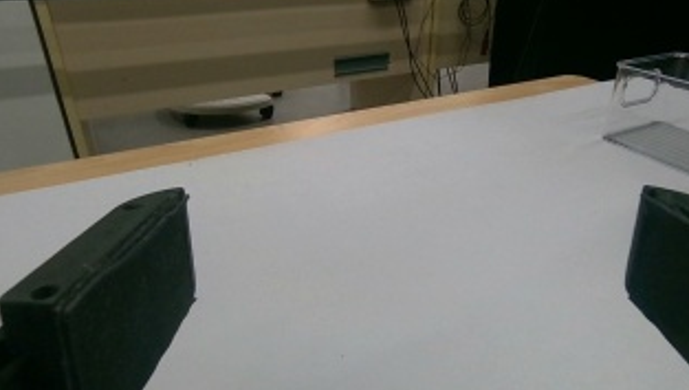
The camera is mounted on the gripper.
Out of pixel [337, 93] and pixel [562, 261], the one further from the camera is pixel [337, 93].
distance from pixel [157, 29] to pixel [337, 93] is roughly 127.5 centimeters
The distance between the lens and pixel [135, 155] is 46.4 centimeters.
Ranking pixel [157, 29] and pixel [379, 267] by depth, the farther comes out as pixel [157, 29].
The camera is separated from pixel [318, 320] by 24.6 centimeters.
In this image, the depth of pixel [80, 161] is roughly 45.1 centimeters.
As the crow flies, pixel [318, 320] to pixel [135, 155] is 30.6 centimeters.
